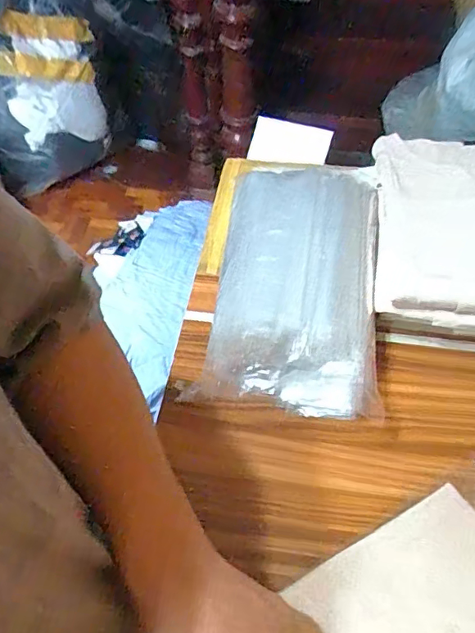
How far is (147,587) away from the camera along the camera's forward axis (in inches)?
12.31

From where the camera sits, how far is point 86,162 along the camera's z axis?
1902mm

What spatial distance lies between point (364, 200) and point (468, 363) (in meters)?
0.220

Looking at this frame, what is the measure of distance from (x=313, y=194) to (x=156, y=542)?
414 mm

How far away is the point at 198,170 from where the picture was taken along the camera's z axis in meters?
1.884

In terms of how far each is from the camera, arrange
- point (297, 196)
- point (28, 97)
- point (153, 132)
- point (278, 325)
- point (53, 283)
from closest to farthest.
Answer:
point (53, 283) < point (278, 325) < point (297, 196) < point (28, 97) < point (153, 132)

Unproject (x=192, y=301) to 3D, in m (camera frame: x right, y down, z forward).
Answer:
(-0.055, -0.018, 0.627)

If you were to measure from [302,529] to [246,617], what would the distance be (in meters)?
0.154

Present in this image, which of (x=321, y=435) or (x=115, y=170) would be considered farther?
(x=115, y=170)

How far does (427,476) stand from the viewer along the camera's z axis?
1.598ft

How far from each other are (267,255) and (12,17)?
1.496m

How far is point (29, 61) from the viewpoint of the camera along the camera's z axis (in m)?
1.646

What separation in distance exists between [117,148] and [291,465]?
1778 mm

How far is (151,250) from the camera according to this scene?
1.078 meters

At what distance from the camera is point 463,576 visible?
40.3cm

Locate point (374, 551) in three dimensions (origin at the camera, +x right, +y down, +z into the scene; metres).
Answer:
(0.117, 0.201, 0.424)

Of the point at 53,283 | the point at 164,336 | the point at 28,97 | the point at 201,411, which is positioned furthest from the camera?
the point at 28,97

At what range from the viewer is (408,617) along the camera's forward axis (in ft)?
1.281

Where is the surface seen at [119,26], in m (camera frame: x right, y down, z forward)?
(-0.435, -1.073, 1.975)

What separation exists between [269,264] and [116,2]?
6.266 ft

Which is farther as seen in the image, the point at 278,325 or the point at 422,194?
the point at 422,194

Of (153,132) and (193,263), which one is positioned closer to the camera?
(193,263)

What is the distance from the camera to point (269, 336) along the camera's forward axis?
0.484 m
